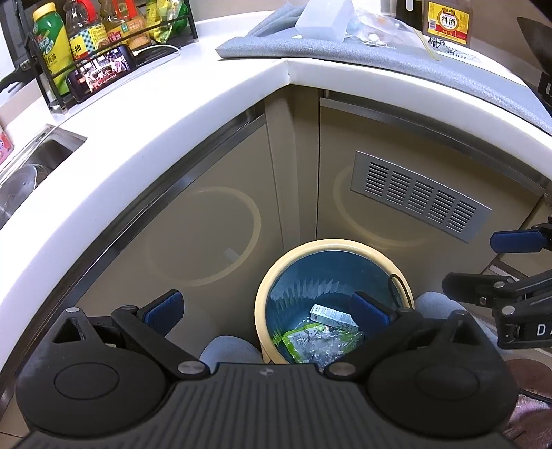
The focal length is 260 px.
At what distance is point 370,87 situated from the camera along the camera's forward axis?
0.823 ft

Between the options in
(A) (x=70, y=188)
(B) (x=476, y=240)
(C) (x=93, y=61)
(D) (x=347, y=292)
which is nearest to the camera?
(A) (x=70, y=188)

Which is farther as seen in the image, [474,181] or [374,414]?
[474,181]

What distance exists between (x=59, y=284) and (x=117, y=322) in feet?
0.48

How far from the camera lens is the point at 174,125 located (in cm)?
20.1

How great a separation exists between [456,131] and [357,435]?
1.058ft

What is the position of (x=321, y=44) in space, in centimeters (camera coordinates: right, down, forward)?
(6.5, -23.1, 25.3)

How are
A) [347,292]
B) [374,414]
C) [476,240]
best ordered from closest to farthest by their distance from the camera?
[374,414]
[476,240]
[347,292]

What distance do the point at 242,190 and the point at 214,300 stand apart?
0.601 feet

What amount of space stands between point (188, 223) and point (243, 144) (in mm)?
119

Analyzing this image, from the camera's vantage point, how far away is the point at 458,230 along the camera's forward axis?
1.072 ft

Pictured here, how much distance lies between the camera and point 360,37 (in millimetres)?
307

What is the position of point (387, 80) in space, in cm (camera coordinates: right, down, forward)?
(13.3, -16.9, 23.1)

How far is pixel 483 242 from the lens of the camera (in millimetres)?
304

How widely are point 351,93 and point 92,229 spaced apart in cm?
30.8

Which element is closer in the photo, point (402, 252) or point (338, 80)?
point (338, 80)

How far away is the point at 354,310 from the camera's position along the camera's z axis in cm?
13.2

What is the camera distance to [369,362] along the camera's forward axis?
0.06m

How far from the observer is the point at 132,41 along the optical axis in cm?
41.3

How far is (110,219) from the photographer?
0.589 ft

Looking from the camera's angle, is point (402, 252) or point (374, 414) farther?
point (402, 252)

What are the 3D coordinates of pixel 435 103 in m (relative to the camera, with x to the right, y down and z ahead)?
(0.184, -0.140, 0.214)

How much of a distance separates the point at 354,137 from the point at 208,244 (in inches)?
9.97
